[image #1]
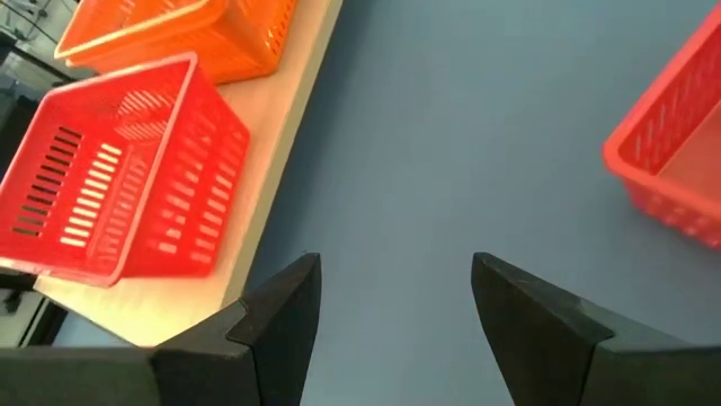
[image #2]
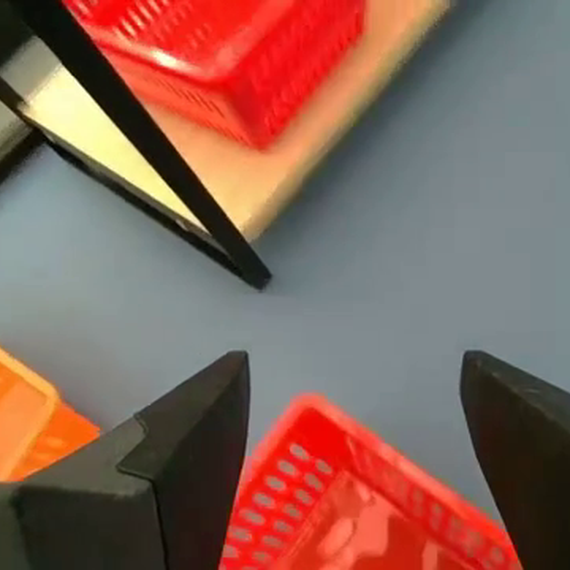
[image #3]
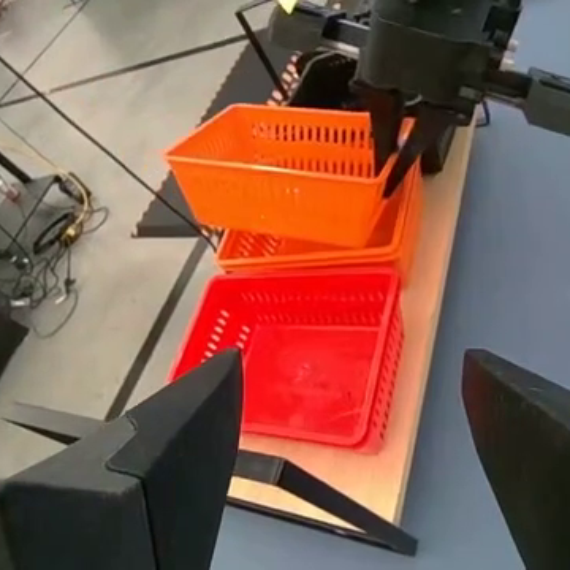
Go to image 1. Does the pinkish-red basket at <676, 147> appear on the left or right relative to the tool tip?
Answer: Right.
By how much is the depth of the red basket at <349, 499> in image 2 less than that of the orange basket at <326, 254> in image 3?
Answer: 5.4 inches.
